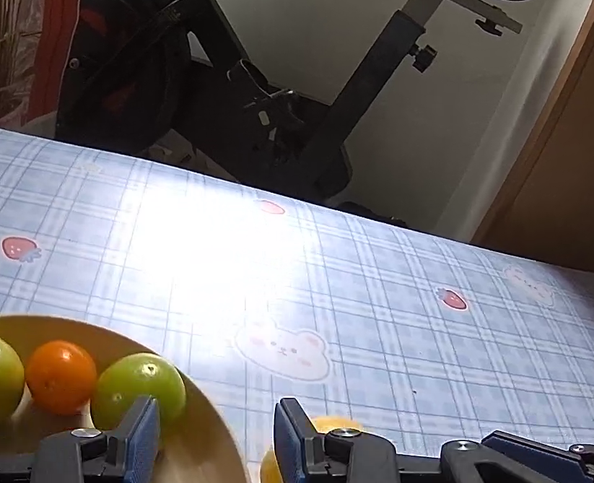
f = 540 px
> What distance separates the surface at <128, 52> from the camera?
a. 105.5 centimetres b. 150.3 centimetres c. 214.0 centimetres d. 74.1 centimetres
a
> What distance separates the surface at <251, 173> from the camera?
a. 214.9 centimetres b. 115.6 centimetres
b
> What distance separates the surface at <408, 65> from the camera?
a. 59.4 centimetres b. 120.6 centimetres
b
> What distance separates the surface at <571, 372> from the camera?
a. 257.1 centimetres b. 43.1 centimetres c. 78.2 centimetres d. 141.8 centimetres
b
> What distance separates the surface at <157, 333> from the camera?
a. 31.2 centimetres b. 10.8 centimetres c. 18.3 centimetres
a
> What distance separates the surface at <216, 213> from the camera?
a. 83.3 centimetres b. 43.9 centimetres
b
